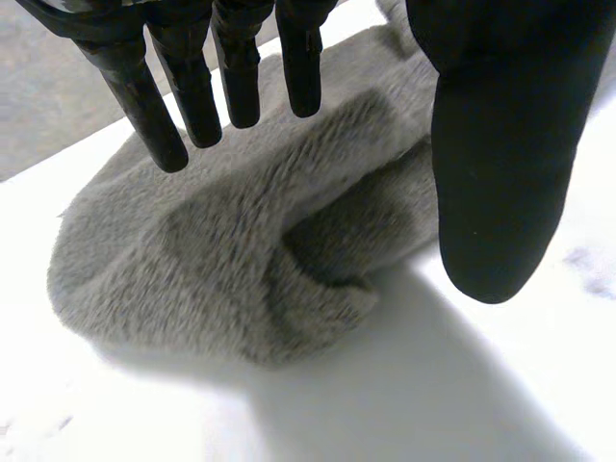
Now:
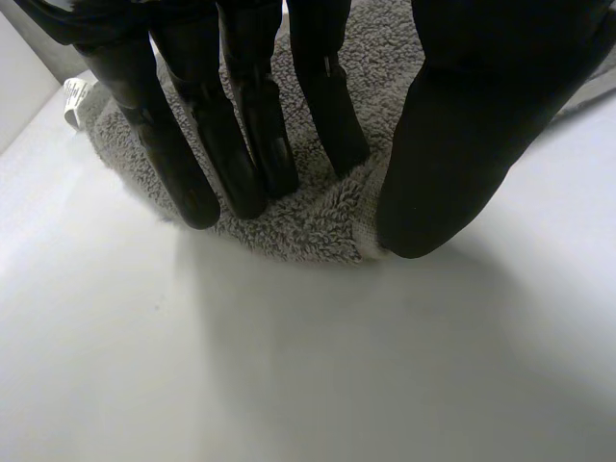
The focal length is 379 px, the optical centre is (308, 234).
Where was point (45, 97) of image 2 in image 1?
out of view
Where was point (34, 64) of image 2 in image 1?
out of view
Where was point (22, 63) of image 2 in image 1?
out of view
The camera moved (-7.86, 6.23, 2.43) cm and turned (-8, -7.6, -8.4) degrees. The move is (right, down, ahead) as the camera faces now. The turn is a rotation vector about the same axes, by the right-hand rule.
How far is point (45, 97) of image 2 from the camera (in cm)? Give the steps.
Same point in image 1: out of view, so can't triangulate
Depth ≈ 58.3 cm
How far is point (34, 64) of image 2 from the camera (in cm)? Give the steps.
Same point in image 1: out of view, so can't triangulate
Depth ≈ 59.1 cm
